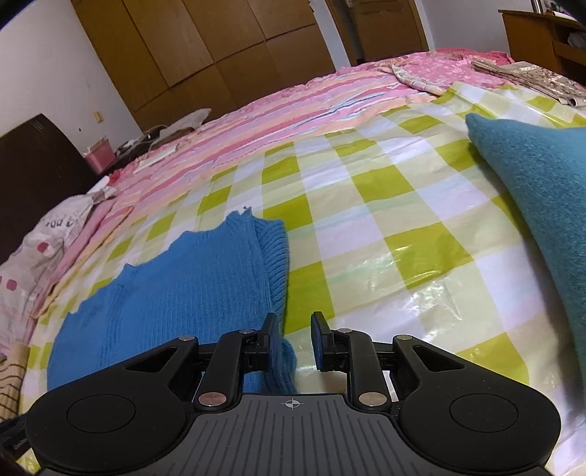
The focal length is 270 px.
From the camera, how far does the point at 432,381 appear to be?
0.06 metres

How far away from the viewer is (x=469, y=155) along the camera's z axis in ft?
0.82

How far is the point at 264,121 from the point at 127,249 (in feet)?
1.62

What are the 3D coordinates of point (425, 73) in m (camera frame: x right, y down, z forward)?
(0.362, -0.495, 0.572)

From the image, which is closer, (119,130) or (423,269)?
(423,269)

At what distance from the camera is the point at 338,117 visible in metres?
0.50

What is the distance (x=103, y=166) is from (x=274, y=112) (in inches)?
46.10

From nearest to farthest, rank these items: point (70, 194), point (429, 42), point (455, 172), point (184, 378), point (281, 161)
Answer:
point (184, 378) < point (455, 172) < point (281, 161) < point (70, 194) < point (429, 42)

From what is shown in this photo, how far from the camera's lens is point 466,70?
53.0 centimetres

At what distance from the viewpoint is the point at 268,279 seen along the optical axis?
0.718ft

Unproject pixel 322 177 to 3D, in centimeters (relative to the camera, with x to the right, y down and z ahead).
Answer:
(3.5, -9.3, 32.6)

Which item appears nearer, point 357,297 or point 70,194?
point 357,297

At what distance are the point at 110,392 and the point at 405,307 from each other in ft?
0.57

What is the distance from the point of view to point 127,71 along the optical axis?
5.059 ft

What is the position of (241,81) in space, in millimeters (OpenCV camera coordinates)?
(-403, -1319, 1779)

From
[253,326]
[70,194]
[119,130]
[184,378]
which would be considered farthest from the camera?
[119,130]

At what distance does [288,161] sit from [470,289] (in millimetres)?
309

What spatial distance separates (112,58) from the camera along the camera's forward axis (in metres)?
1.42

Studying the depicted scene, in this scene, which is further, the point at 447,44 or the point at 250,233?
the point at 447,44

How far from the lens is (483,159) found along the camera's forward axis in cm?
23.7

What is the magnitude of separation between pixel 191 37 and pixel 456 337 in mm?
2304

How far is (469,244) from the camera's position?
182 mm

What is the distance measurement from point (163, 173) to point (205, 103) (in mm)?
1478
